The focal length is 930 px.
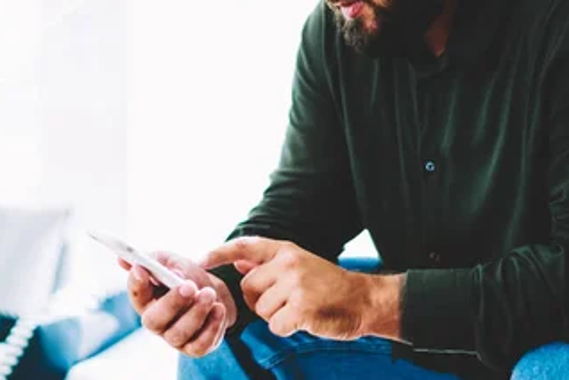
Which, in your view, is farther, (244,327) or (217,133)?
(217,133)

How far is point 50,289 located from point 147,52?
1.01 meters

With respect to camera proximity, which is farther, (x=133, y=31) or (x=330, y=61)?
(x=133, y=31)

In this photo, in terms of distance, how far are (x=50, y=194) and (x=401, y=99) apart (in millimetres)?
3388

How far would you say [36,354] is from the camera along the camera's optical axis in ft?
5.58

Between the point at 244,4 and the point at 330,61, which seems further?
the point at 244,4

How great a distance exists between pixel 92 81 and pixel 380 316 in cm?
297

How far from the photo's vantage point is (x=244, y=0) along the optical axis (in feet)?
10.2

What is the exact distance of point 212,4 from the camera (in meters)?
3.25

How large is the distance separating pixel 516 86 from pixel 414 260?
30 centimetres

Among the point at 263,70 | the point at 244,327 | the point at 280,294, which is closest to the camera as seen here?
the point at 280,294

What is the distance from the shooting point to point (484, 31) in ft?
3.95

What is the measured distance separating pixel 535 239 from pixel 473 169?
0.12 m

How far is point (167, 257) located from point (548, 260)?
1.62 ft

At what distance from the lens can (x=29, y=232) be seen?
329cm

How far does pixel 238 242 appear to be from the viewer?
1.22 metres

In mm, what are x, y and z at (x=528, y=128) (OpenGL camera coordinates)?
(303, 77, -1160)

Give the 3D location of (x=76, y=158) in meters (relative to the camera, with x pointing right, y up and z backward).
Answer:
(-0.95, 0.14, -4.18)

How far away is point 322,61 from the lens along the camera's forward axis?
1416 millimetres

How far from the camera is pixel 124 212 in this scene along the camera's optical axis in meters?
3.71

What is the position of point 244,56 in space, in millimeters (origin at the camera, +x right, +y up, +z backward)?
(-138, 456, -3159)

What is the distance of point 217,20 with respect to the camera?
3231mm

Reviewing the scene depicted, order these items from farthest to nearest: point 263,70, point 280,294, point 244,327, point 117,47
1. point 117,47
2. point 263,70
3. point 244,327
4. point 280,294
